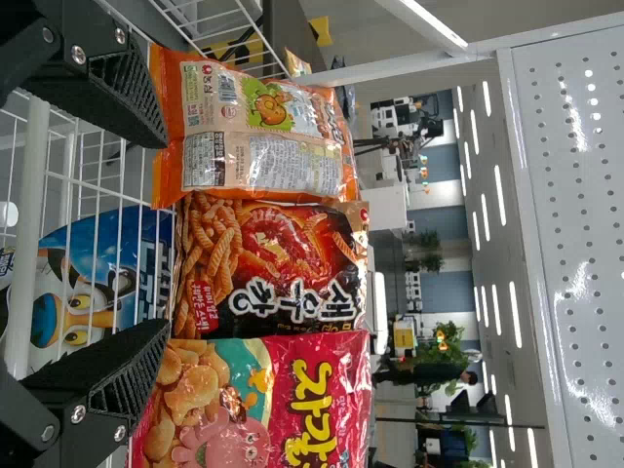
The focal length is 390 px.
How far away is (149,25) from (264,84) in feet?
5.919

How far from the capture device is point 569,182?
38.2 centimetres

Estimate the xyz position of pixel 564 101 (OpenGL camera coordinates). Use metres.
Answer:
(0.257, 0.135, -0.396)

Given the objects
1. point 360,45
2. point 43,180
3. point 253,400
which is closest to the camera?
point 43,180

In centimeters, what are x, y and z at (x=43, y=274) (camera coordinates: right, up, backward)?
(-29.7, -4.7, -41.5)

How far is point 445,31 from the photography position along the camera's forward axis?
1.331 ft

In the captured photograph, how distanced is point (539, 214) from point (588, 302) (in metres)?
0.094

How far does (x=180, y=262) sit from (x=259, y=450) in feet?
0.621

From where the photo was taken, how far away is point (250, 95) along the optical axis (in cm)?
40.0

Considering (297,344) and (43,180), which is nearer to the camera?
(43,180)

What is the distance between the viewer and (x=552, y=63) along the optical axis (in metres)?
0.405

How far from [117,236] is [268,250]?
18.6cm

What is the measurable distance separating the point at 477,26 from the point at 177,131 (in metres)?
1.950

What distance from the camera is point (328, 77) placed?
48.1 centimetres

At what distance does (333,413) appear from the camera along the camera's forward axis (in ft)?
1.220

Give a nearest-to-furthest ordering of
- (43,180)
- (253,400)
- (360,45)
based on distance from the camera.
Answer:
(43,180), (253,400), (360,45)

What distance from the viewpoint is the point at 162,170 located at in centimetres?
36.5

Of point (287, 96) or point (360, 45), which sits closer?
point (287, 96)

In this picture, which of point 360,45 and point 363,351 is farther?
point 360,45

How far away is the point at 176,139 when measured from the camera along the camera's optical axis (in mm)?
370

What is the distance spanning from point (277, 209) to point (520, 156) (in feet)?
0.854

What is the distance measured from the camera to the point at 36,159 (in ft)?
0.781

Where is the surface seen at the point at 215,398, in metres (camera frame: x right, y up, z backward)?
(-0.085, -0.142, -0.325)
